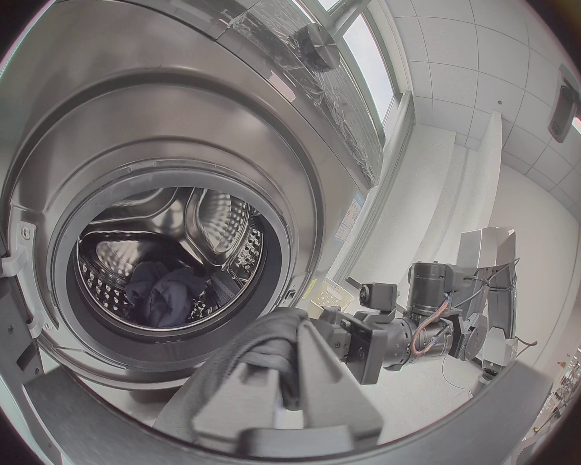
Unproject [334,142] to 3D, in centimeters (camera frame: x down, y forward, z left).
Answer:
(-12.2, 20.5, -6.0)

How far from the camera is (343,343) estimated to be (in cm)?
13.9

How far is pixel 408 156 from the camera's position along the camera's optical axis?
1.99 meters

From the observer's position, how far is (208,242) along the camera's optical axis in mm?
467

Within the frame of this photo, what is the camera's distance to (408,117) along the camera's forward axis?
5.432ft

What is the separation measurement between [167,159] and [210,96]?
62 mm

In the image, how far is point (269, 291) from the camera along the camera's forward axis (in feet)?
0.93

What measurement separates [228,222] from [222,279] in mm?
178

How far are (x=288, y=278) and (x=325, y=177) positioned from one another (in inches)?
7.11

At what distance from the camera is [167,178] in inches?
4.24

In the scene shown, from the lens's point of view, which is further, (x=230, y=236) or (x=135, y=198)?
(x=230, y=236)

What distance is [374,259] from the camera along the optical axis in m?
2.20

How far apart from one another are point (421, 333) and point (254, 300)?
0.27m

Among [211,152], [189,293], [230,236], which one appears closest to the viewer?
[211,152]

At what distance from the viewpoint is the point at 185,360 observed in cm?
20.3

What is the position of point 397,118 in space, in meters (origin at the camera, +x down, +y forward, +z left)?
(-1.429, 1.594, -1.335)

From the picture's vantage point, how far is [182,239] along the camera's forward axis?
397mm

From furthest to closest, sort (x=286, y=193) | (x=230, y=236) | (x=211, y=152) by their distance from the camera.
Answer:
(x=230, y=236) > (x=286, y=193) > (x=211, y=152)

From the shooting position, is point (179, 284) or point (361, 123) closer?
point (361, 123)

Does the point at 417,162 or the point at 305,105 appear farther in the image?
the point at 417,162

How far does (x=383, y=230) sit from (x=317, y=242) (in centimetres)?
226.9

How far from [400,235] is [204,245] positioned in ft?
7.71

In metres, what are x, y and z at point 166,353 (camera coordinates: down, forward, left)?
(0.205, 0.195, 0.209)
